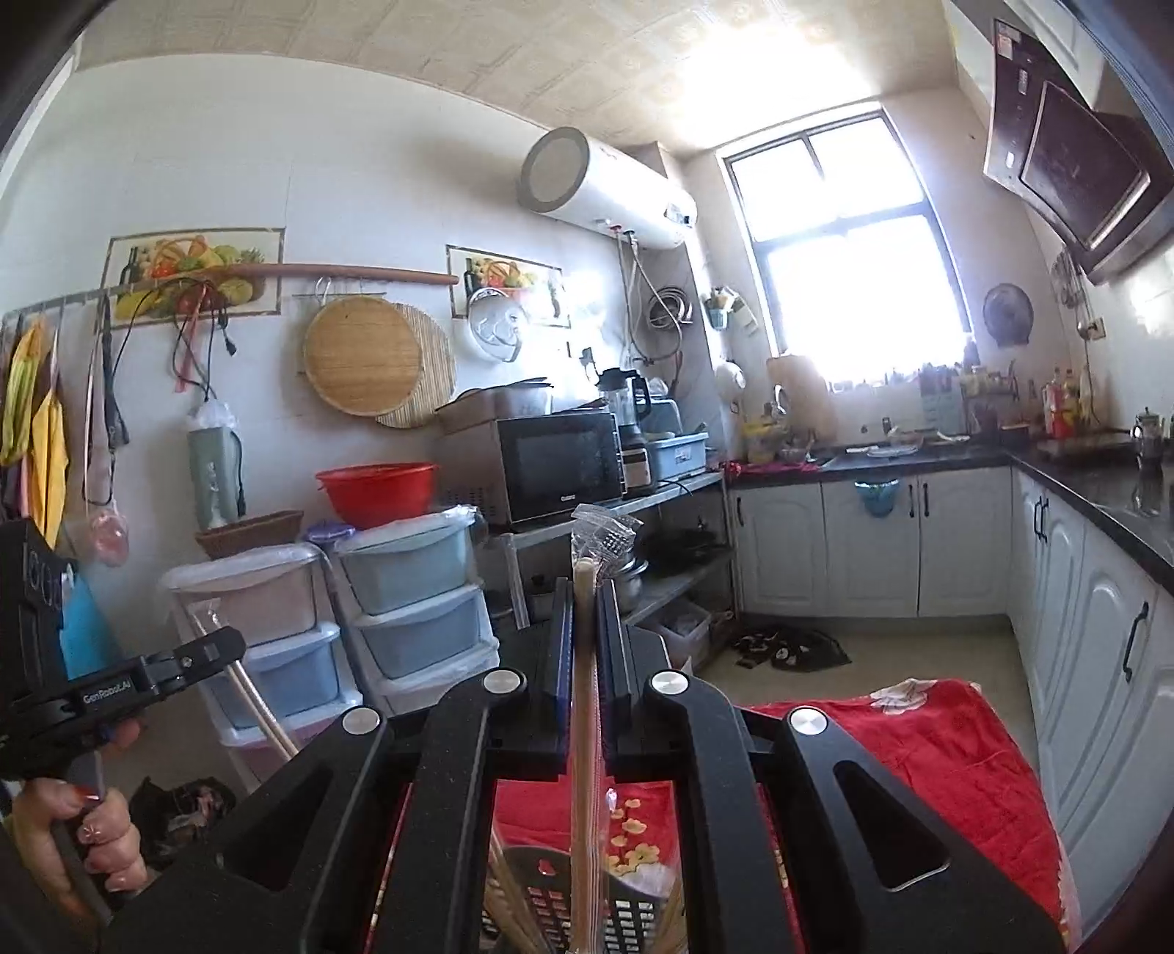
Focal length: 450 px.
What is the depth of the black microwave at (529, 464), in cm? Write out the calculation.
Real size ≈ 26.2 cm
Edge pixels: (521, 417), (540, 519)
Size in the image = √((540 - 521)² + (519 - 417)²) = 104 px
Distance = focal length × real size / size in the image = 450 × 26.2 / 104 = 113.4 cm
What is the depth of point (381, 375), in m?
1.17
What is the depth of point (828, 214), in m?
1.90
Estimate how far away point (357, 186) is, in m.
1.13
